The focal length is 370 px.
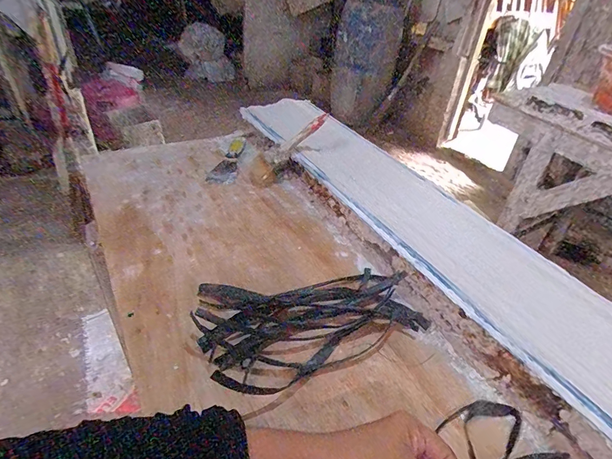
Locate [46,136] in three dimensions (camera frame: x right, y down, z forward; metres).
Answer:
(-1.189, -0.425, 1.695)

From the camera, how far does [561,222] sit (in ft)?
6.035

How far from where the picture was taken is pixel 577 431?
15.70 inches

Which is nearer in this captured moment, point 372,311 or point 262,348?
point 262,348

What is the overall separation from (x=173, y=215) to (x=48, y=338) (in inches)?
40.68

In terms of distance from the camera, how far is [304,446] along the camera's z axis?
321mm

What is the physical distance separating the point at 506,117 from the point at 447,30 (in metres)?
1.513

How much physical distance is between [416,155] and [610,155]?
1.638 m

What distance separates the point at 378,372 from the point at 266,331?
148 mm

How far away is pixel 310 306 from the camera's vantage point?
1.681 feet

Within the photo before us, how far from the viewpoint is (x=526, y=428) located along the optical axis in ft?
1.357

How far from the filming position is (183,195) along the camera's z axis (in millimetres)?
719

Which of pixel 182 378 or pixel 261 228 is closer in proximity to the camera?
pixel 182 378

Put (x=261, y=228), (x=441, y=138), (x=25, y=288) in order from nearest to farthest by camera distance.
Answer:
(x=261, y=228) < (x=25, y=288) < (x=441, y=138)

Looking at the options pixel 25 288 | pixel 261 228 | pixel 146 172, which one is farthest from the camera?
pixel 25 288

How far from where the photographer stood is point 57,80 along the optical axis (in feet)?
5.478

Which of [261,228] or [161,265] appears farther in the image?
[261,228]

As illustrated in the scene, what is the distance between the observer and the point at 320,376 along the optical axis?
0.447m

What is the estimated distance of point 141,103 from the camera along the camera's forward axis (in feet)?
8.015

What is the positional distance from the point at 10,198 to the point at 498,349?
2.030 meters

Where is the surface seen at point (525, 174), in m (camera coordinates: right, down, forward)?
(0.784, -0.197, 1.324)

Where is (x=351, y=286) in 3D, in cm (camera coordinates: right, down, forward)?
(6.8, 8.4, 55.0)

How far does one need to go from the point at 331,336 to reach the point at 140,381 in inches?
9.21
